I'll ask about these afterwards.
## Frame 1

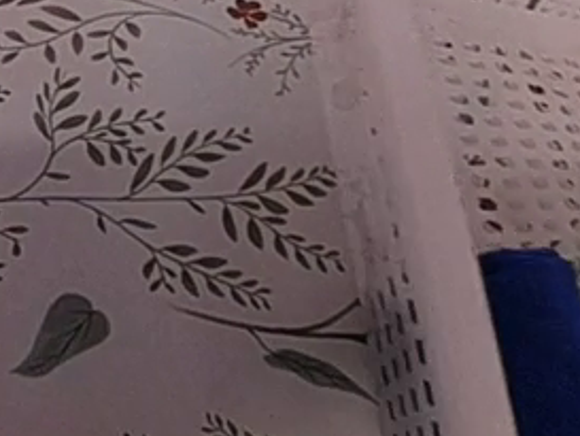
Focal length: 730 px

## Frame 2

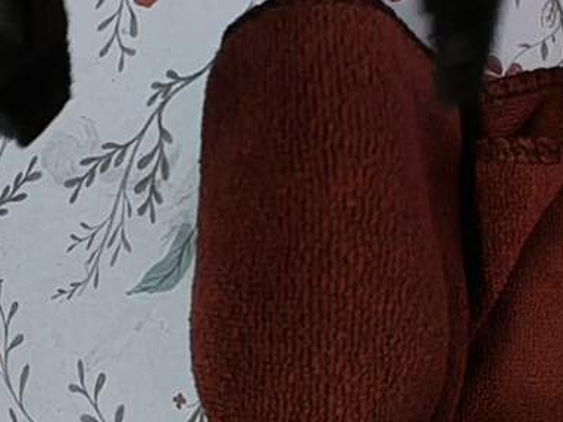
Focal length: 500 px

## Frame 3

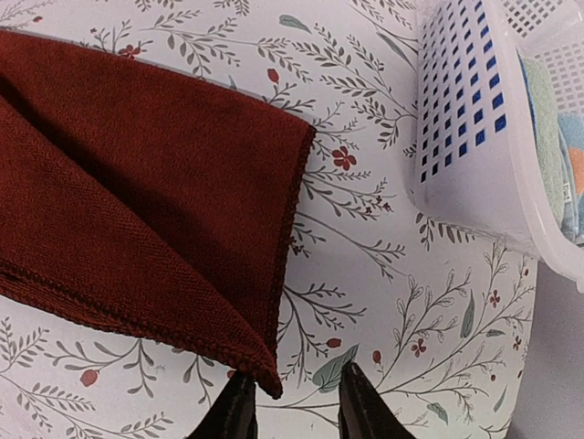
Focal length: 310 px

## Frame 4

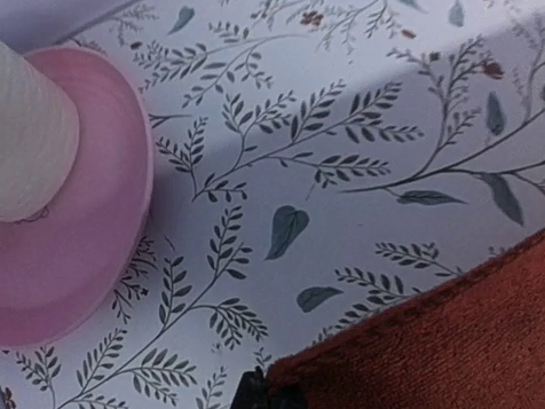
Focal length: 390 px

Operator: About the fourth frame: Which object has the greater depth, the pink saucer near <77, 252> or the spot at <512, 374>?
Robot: the pink saucer near <77, 252>
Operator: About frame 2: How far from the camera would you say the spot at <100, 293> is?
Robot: around 5.5 inches
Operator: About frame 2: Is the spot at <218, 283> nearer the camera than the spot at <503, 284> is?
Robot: yep
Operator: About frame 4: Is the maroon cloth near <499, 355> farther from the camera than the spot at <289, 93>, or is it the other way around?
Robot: the spot at <289, 93>
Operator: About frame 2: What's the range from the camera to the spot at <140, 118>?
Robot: around 5.9 inches
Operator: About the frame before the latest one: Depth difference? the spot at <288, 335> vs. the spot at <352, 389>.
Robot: around 2.9 inches
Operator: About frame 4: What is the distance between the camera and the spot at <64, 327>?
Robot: around 7.1 inches
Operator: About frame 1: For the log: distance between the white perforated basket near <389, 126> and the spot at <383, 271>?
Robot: around 2.7 inches
